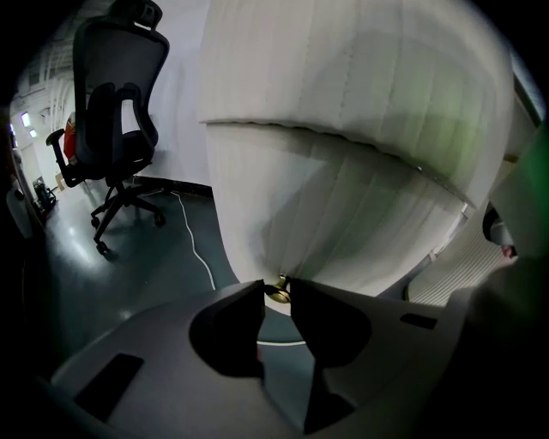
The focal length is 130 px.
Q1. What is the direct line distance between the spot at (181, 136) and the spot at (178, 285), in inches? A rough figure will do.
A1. 32 inches.

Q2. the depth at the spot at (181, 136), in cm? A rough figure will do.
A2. 61 centimeters.

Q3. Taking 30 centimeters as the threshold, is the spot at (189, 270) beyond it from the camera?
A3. Yes.

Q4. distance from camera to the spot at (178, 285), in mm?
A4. 373 millimeters.

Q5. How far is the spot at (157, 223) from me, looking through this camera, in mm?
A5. 553 millimeters.

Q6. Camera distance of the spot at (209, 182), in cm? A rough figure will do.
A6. 76 centimeters.

